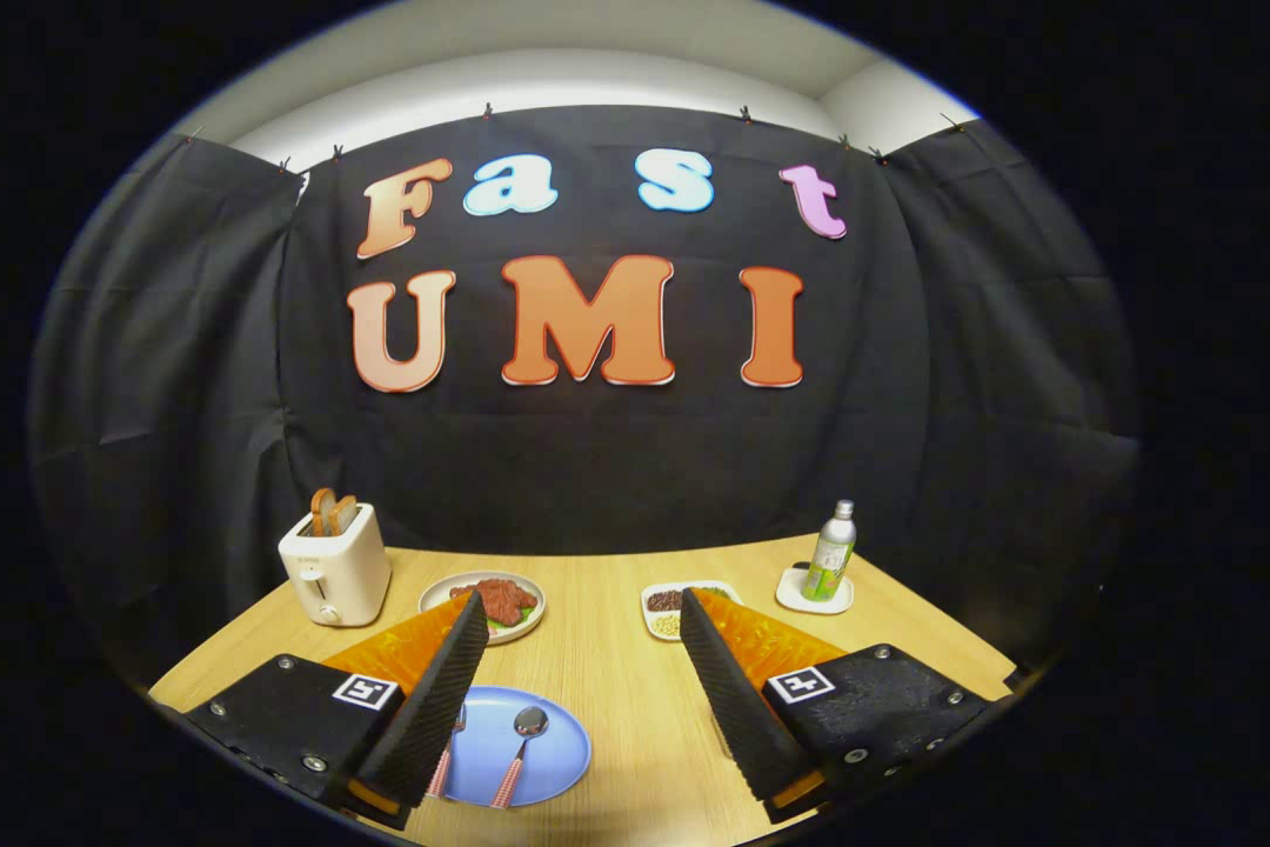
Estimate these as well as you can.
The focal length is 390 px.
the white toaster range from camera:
43 cm.
